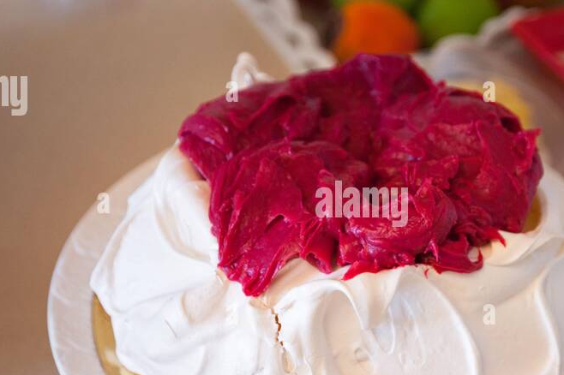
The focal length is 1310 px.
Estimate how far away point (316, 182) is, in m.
0.667
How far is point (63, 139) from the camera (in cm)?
90.2
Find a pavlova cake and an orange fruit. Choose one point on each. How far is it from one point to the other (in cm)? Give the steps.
Pavlova cake: at (350, 282), depth ≈ 63.7 cm
Orange fruit: at (374, 30), depth ≈ 94.8 cm
Gap in the image plane ≈ 17.4 cm
Depth gap = 94.8 - 63.7 = 31.1 cm
Total distance = sqrt(gap in the image plane^2 + depth gap^2) = sqrt(17.4^2 + 31.1^2) = 35.6 cm
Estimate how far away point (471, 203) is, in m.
0.673
